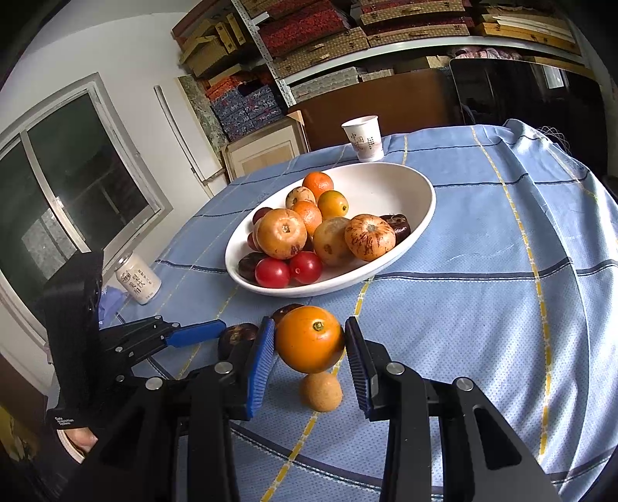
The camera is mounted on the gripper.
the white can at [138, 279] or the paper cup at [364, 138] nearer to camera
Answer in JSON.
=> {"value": "white can"}
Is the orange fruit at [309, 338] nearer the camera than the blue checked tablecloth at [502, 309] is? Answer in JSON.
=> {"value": true}
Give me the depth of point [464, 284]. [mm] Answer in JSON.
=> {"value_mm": 165}
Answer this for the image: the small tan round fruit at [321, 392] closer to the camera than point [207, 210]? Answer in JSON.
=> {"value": true}
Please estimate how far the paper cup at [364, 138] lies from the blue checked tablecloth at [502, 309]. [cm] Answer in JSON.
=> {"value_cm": 37.4}
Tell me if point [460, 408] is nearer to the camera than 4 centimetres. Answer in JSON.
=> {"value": false}
